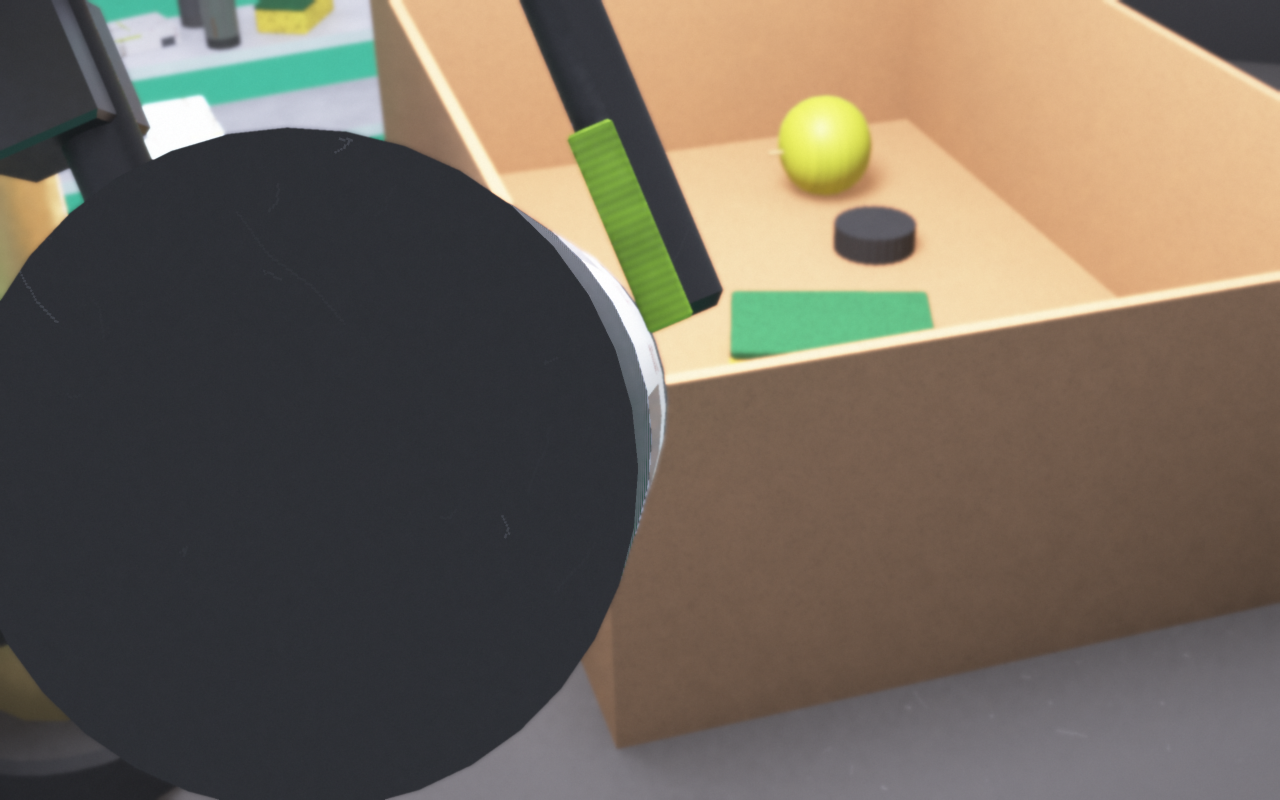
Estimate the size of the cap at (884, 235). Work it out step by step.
Physical size ≈ 5.1 cm
Endpoints: (833, 235), (915, 235)
Apparent size = 915 - 833 = 82 px
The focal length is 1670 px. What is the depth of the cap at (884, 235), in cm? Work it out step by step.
Distance from the camera = focal length * physical size / apparent size = 1670 * 5.1 / 82 = 103.9 cm
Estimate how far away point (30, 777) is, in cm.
64.0
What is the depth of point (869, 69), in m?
1.237
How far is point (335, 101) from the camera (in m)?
2.418
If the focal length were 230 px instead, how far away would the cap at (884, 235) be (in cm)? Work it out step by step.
Distance from the camera = focal length * physical size / apparent size = 230 * 5.1 / 82 = 14.3 cm
